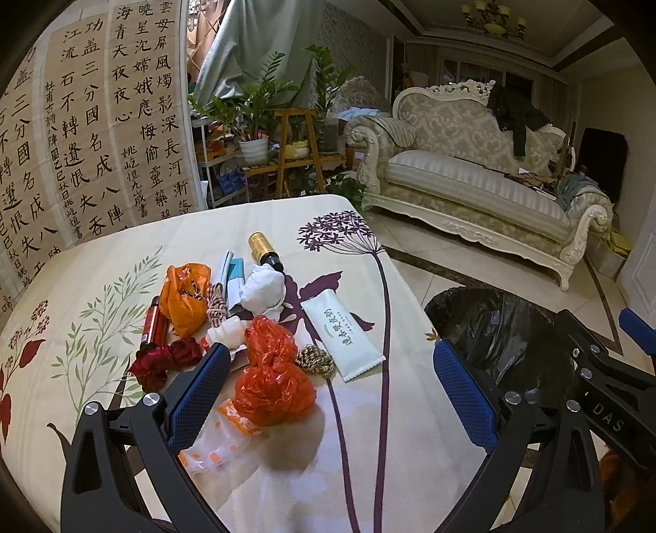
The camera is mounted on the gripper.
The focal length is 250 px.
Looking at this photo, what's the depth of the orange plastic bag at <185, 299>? Approximately 20 cm
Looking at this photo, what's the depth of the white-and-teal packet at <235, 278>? Approximately 26 cm
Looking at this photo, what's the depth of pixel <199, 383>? Approximately 8 cm
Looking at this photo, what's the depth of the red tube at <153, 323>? Approximately 19 cm
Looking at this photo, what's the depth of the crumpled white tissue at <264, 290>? Approximately 22 cm
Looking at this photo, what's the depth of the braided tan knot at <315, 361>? Approximately 18 cm
